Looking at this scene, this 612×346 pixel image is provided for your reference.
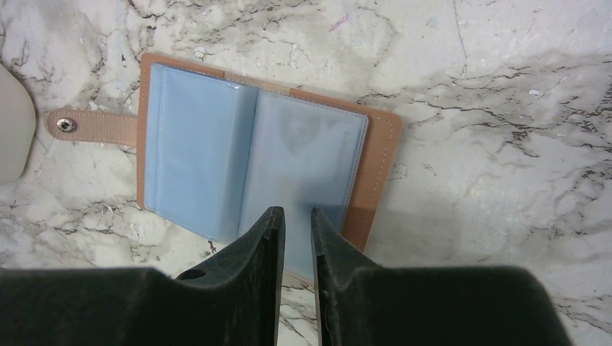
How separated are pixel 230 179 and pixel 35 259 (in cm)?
24.9

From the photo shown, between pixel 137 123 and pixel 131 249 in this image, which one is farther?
pixel 131 249

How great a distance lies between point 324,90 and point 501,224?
0.105 metres

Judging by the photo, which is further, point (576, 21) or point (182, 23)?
point (182, 23)

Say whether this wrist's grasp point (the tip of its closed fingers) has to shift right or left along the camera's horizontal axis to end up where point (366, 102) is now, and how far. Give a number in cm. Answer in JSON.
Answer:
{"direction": "right", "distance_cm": 3.4}

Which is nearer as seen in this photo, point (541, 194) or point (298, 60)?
point (541, 194)

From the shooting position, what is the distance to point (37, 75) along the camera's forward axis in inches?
9.18

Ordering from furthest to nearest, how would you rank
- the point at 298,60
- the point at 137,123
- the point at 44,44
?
the point at 44,44 → the point at 137,123 → the point at 298,60

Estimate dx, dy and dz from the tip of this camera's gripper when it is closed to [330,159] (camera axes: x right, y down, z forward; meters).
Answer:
(0.016, -0.026, 0.008)

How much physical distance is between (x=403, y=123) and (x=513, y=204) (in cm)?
6.1

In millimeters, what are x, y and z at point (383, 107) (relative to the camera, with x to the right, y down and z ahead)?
(36, -33, 150)

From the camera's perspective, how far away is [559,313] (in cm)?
14.2

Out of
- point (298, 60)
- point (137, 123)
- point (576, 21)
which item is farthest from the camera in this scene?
point (137, 123)

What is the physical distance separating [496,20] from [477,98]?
3.1cm

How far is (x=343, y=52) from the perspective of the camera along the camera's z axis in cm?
15.1

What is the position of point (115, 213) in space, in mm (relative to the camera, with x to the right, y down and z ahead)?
(-145, 29, 235)

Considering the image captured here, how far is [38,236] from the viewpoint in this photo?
0.280 m

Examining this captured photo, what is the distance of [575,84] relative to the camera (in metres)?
0.122

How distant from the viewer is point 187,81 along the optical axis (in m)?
0.175

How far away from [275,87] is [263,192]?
2.29 inches

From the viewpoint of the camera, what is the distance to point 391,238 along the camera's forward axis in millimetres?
163

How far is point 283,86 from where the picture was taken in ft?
0.544

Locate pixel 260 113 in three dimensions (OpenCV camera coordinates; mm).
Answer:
(-25, -32, 166)

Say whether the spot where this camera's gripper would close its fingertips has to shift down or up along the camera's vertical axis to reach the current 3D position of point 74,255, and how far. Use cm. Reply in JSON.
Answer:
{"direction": "down", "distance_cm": 5.1}

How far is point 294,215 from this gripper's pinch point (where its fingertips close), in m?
0.023

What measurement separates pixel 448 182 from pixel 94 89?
0.766 ft

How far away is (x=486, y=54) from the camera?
131 mm
